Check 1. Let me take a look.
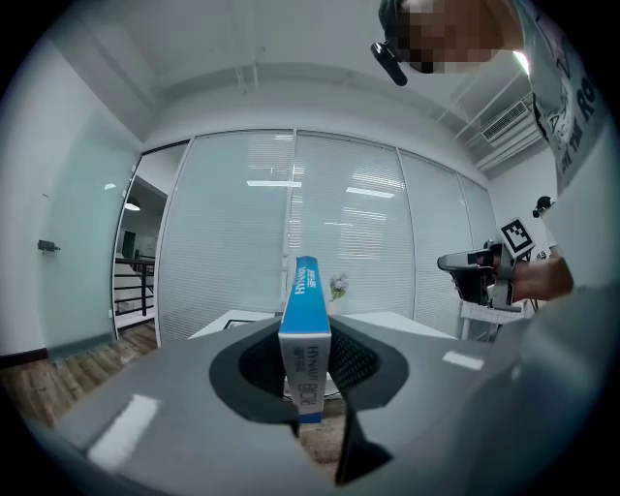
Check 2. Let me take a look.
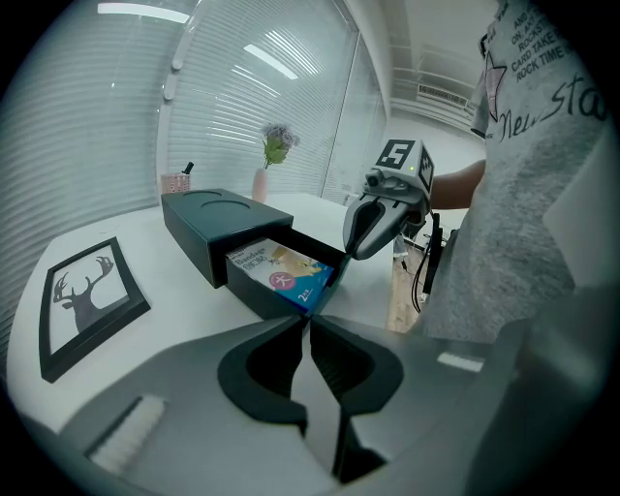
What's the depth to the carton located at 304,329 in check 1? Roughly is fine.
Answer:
8 cm.
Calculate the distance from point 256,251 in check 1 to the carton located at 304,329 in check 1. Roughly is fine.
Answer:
100 cm.
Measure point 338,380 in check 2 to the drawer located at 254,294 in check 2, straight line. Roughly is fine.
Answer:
10 cm.
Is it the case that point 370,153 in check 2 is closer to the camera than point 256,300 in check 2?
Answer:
No.
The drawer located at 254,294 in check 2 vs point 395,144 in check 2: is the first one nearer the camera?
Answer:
Yes.
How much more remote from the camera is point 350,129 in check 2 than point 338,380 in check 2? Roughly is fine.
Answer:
106 cm.
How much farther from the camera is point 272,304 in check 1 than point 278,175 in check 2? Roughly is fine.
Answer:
23 cm.
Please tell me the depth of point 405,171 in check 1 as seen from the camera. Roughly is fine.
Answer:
124 cm.
